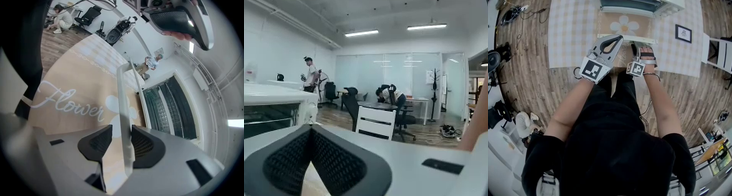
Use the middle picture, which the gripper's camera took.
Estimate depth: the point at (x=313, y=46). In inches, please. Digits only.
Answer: 168.4
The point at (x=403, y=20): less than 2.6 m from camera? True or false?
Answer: False.
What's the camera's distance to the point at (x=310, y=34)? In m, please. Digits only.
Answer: 3.910
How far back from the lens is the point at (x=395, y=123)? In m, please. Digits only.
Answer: 2.893
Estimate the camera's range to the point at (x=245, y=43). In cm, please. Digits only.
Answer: 179.9
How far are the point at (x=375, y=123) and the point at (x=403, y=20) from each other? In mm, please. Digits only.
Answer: 4908
